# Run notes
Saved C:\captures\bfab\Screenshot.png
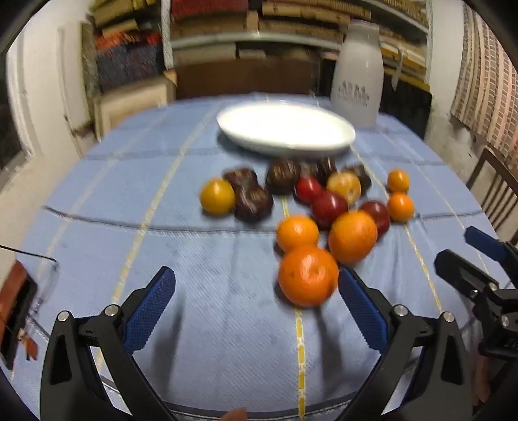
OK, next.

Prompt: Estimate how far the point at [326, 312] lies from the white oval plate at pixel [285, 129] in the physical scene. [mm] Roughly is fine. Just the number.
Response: 337

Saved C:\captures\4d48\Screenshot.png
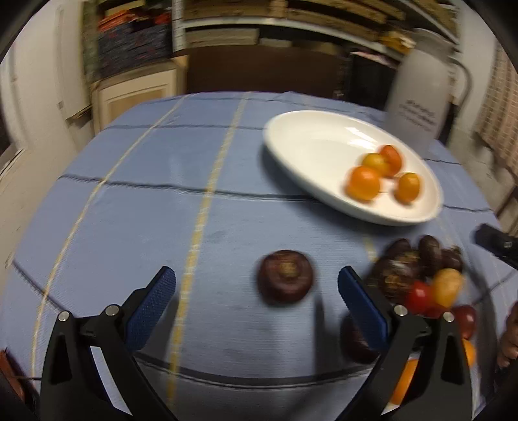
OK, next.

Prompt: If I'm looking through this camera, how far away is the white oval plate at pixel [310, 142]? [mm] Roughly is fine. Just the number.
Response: 273

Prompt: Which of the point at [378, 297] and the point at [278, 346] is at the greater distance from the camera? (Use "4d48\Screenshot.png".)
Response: point at [278, 346]

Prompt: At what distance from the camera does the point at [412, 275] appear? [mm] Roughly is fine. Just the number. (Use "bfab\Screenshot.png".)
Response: 148

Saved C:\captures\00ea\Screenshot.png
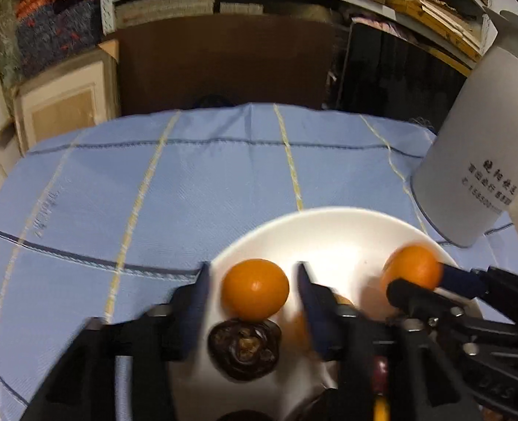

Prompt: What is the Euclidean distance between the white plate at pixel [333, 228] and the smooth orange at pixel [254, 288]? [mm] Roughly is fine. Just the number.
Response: 95

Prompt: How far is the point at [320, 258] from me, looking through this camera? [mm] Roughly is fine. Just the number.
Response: 162

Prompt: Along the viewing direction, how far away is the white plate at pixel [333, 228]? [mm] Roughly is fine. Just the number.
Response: 166

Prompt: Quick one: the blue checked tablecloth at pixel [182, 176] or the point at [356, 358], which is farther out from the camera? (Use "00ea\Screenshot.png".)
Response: blue checked tablecloth at pixel [182, 176]

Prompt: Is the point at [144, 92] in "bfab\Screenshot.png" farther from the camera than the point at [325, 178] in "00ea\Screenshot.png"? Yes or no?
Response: Yes

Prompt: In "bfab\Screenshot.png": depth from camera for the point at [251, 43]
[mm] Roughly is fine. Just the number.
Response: 885

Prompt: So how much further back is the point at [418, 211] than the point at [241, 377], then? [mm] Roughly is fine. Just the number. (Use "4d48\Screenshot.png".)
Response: 88

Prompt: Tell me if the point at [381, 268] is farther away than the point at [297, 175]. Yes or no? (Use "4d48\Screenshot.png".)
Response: No

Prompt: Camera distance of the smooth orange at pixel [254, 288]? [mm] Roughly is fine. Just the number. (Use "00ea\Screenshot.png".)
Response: 94

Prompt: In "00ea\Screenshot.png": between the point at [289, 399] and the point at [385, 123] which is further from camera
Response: point at [385, 123]

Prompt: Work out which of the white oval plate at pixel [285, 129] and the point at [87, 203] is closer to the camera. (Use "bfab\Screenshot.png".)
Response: point at [87, 203]

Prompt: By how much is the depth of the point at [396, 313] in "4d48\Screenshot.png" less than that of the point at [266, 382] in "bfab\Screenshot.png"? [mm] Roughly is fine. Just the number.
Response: 37

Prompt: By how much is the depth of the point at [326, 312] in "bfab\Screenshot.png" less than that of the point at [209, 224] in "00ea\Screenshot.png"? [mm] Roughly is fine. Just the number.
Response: 56

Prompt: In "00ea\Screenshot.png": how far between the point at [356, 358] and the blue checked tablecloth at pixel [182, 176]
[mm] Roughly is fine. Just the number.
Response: 217

